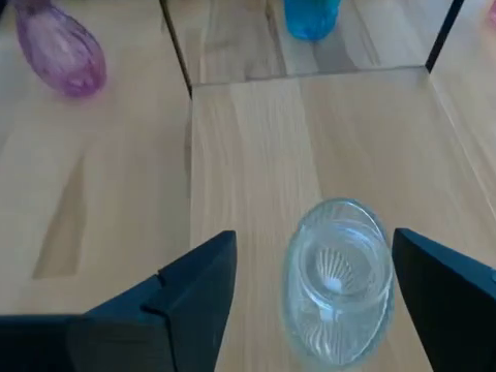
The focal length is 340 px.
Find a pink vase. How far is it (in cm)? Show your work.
Pixel: (62, 50)
Endpoints: (32, 69), (78, 23)
Span in the image = √((78 − 32)² + (69 − 23)²) = 65 px
Real span ≈ 5.6 cm
Depth = focal length × real span / span in the image = 340 × 5.6 / 65 = 29.3 cm
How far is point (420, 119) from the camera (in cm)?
25.6
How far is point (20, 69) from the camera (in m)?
0.347
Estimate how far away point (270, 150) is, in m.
0.241
